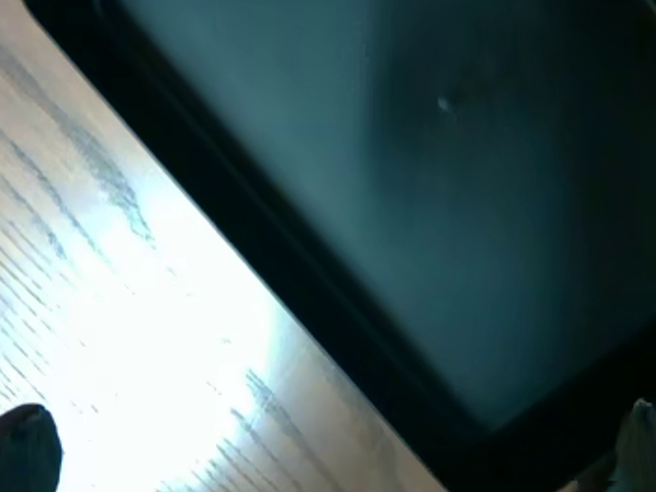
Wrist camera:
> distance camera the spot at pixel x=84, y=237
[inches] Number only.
10.1
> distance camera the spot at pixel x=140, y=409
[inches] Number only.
10.7
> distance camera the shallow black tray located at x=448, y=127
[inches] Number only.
9.5
